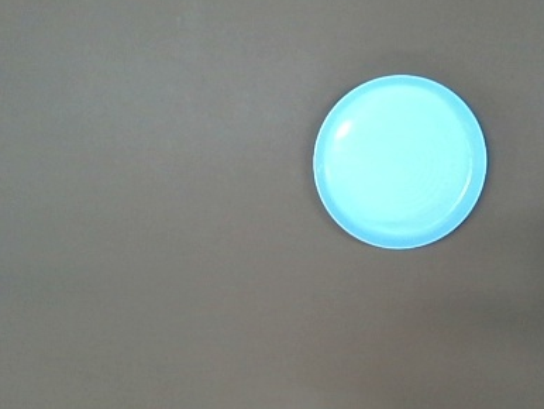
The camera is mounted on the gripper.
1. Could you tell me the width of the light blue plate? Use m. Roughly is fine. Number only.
0.19
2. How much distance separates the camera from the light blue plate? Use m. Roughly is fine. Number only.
0.60
